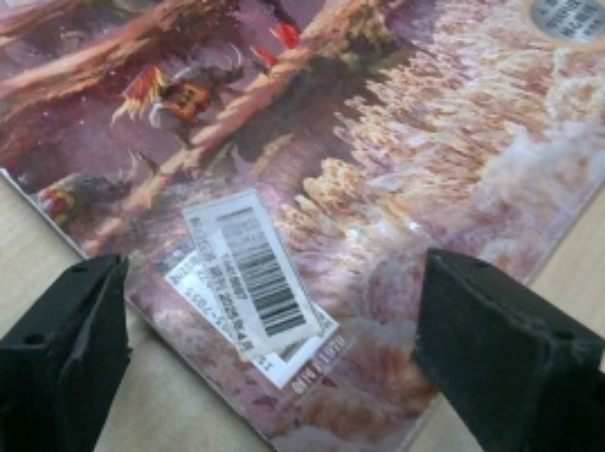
How long is the white barcode sticker seen at (257, 288) from one end to the other? Answer in centimeters. Tell me briefly.
Around 3.9 centimetres long.
Can you estimate how wide the white barcode sticker seen at (257, 288) actually is? Answer in centimeters. Tell me briefly.
Approximately 1.9 centimetres.
Say the depth of the round silver sticker seen at (567, 16). Answer in centimeters. Tell me briefly.
Roughly 16.1 centimetres.
Need depth of the cover from the camera. Answer in centimeters. Tell me briefly.
Estimated at 14.0 centimetres.
